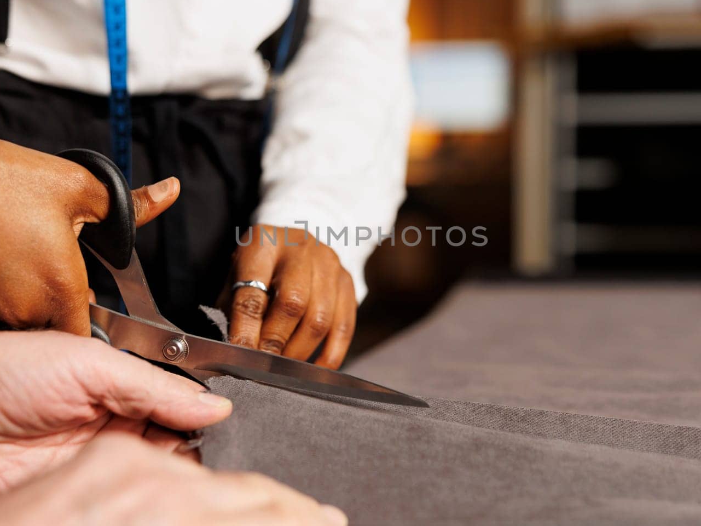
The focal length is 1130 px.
The scissor blade at column 239, row 359 lies at roughly 577 millimetres from the camera.
Measured point to point, the scissor blade at column 239, row 359 and the scissors at column 177, row 340 are 33 millimetres apart.
Of the two, the surface at column 378, row 187 and the black scissor handle at column 118, row 215, the farther is the surface at column 378, row 187.
The scissors are at a depth of 577 millimetres.
The surface at column 91, row 21 is at a depth of 665 millimetres.
Relative to the camera, the surface at column 111, row 50 sits at a depth of 650 millimetres.
The depth at the surface at column 287, row 126 is 775 millimetres.
The distance of the black scissor handle at column 118, row 215 from the surface at column 91, row 21 is about 175 millimetres.
